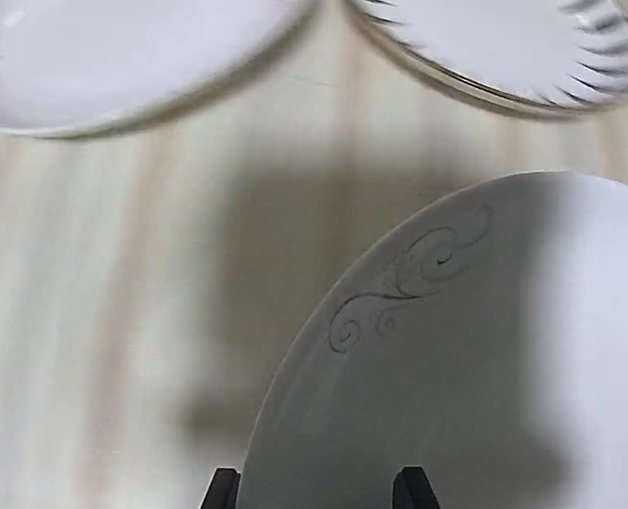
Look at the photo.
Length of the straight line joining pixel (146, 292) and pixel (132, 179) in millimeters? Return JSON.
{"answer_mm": 66}
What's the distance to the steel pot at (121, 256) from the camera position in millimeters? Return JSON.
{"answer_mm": null}
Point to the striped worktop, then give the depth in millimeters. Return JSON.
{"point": [56, 321], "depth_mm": 222}
